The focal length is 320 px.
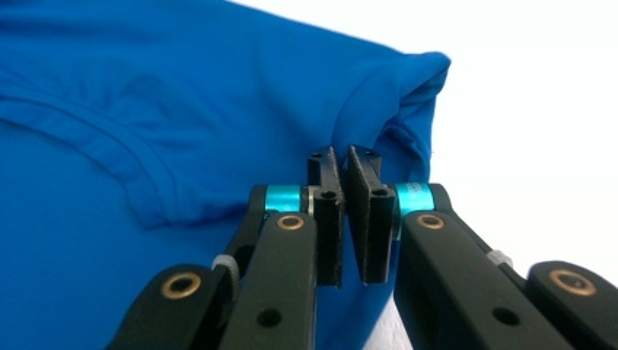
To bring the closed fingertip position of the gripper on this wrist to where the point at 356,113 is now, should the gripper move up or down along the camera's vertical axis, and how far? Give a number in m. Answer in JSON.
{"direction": "up", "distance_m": 0.035}

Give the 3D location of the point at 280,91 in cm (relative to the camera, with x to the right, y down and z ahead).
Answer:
(-1.4, -4.3, 16.3)

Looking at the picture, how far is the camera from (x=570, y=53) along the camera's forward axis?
0.584 feet

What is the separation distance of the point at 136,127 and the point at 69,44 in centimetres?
8.6

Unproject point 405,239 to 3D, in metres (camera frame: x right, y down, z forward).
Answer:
(0.022, 0.015, 0.070)

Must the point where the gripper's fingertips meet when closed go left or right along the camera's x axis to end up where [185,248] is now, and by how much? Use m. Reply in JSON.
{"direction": "left", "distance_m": 0.059}

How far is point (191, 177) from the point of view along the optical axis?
0.463 feet

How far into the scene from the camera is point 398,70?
0.485ft

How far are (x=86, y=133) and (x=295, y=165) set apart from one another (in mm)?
108

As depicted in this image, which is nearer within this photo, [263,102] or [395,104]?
[395,104]

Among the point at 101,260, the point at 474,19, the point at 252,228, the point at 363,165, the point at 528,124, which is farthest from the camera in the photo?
the point at 474,19

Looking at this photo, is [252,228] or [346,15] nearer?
[252,228]

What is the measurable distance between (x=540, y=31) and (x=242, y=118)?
183 millimetres

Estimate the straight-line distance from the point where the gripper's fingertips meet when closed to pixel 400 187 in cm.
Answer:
3.0

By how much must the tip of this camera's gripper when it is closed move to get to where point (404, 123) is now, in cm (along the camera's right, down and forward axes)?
(3.7, -3.1, 3.9)

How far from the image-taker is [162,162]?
144 millimetres

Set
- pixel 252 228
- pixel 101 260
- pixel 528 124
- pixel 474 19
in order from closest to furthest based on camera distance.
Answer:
pixel 252 228 < pixel 101 260 < pixel 528 124 < pixel 474 19

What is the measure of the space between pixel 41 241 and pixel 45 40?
13.7 centimetres

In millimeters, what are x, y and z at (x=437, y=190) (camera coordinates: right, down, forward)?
(35, 4, 85)

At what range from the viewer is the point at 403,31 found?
0.641 ft

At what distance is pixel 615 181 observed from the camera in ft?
0.45

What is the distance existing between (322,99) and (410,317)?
0.11m

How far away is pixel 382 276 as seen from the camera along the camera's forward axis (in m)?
0.09

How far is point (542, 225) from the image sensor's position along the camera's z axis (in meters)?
0.13

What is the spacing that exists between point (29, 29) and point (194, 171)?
0.518 ft

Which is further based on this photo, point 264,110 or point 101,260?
point 264,110

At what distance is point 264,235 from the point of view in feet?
0.22
